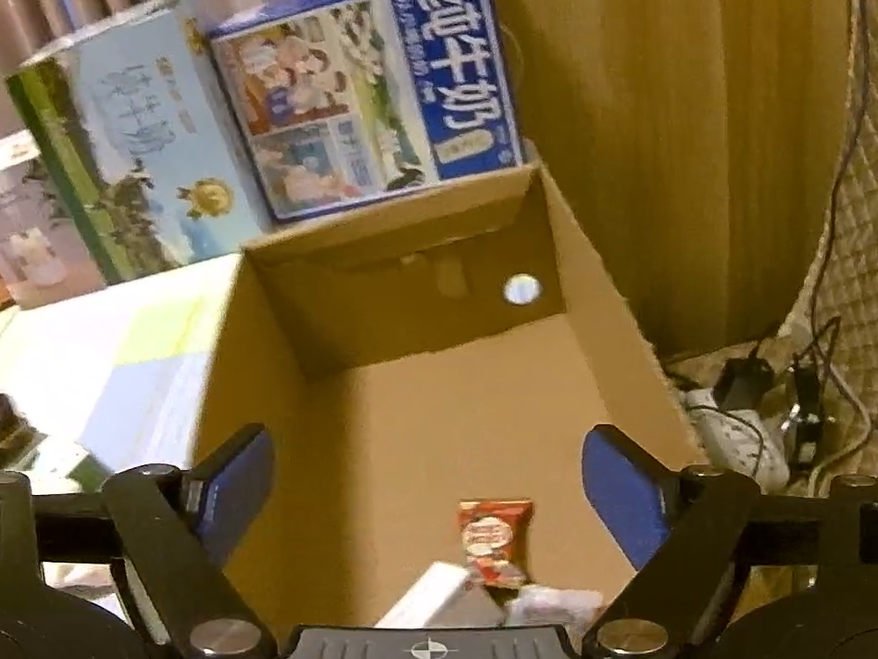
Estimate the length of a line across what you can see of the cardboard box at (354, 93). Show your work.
Real size ≈ 26.9 cm
Endpoints: (240, 123), (501, 55)
Size in pixels = sqrt((501 - 240)^2 + (123 - 55)^2) = 270 px
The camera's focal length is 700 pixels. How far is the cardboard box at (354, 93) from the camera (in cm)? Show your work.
Depth = focal length * real size / size in pixels = 700 * 26.9 / 270 = 69.7 cm
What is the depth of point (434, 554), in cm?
37.4
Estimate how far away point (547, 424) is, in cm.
43.3
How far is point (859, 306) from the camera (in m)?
0.729
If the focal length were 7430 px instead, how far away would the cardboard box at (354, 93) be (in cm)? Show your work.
Depth = focal length * real size / size in pixels = 7430 * 26.9 / 270 = 740.2 cm
